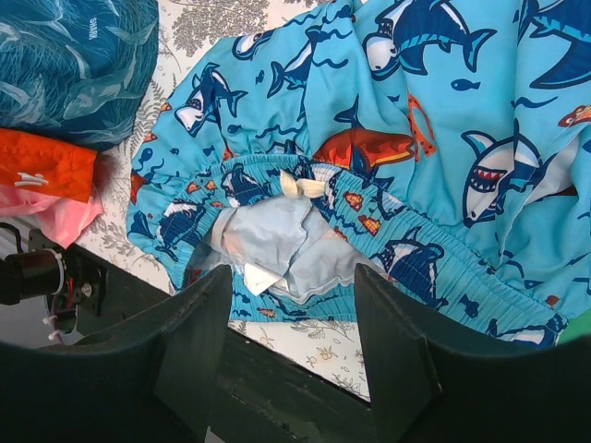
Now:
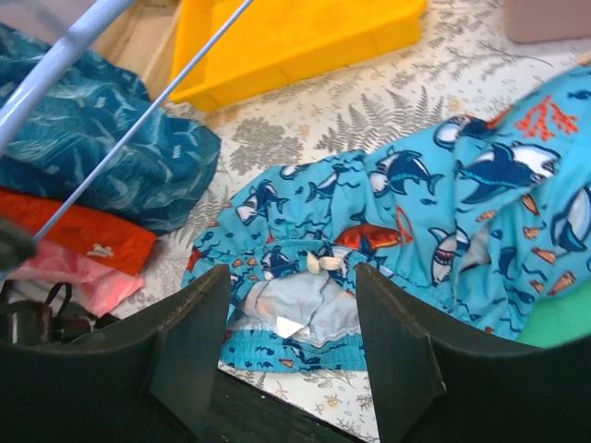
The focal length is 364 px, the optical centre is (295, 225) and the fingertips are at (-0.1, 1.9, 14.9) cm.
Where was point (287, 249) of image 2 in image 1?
[252, 168]
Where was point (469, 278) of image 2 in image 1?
[528, 220]
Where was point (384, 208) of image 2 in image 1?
[389, 97]
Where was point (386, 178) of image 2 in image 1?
[393, 45]
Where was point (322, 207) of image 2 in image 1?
[293, 103]
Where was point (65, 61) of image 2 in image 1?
out of view
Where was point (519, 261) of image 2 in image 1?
out of view
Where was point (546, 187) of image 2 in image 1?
out of view
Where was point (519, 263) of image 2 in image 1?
out of view
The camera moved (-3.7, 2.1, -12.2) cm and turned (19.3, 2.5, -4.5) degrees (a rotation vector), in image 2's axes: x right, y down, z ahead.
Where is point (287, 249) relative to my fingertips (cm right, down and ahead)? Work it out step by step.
In image 1: (252, 168)
Lens distortion: small
Corrected for the turn = (252, 168) rotated by (-19.3, -2.5, 4.5) degrees = (235, 288)
Shift in x = 235 − 287 = -52 px
Pixels from centre = 235 − 295 = -60 px
Depth = (focal length × move right − pixels from centre × move ahead) / shift = (364 × (-3.7) − (-60) × (-12.2)) / (-52) = (-1346.8 − 732) / (-52) = -2078.8 / (-52) = 40.0 cm
Right of the camera = (x − centre x) × depth / focal length = (287 − 295) × 40.0 / 364 = -0.9 cm
Down from the camera = (y − centre y) × depth / focal length = (249 − 225) × 40.0 / 364 = 2.6 cm
From the fingertips = (right, down, depth) − fingertips = (-0.9, 2.6, 40.0) − (-0.1, 1.9, 14.9) = (-0.8, 0.7, 25.1) cm
Would the fingertips close on that exact spot? no
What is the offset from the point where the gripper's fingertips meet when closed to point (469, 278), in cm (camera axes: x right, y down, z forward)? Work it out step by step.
In image 1: (528, 220)
Lens distortion: small
Corrected for the turn = (528, 220) rotated by (-19.3, -2.5, 4.5) degrees = (514, 364)
Shift in y = 364 − 278 = 86 px
Pixels from centre = 364 − 225 = 139 px
Depth = (focal length × move down − pixels from centre × move ahead) / shift = (364 × 2.1 − 139 × (-12.2)) / 86 = (764.4 − (-1695.8)) / 86 = 2460.2 / 86 = 28.6 cm
Right of the camera = (x − centre x) × depth / focal length = (469 − 295) × 28.6 / 364 = 13.7 cm
Down from the camera = (y − centre y) × depth / focal length = (278 − 225) × 28.6 / 364 = 4.2 cm
From the fingertips = (right, down, depth) − fingertips = (13.7, 4.2, 28.6) − (-0.1, 1.9, 14.9) = (13.8, 2.3, 13.7) cm
Would the fingertips close on that exact spot? no
